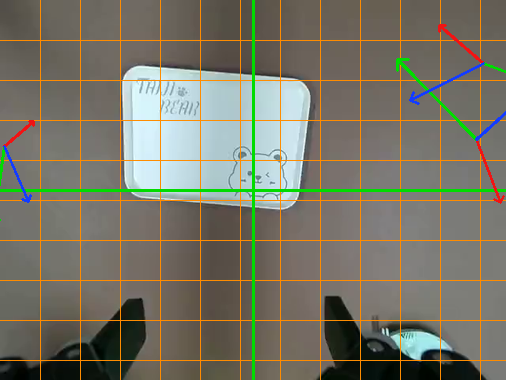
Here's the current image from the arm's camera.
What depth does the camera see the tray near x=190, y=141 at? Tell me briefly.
Approximately 529 mm.

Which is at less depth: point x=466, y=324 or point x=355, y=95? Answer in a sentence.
It's point x=355, y=95.

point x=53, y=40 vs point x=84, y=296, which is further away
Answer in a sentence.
The more distant is point x=84, y=296.

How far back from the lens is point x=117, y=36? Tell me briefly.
492 mm from the camera.

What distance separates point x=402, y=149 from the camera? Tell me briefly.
Looks like 524 mm.

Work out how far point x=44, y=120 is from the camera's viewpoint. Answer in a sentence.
It's about 529 mm away.

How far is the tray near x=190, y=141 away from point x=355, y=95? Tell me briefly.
289 mm

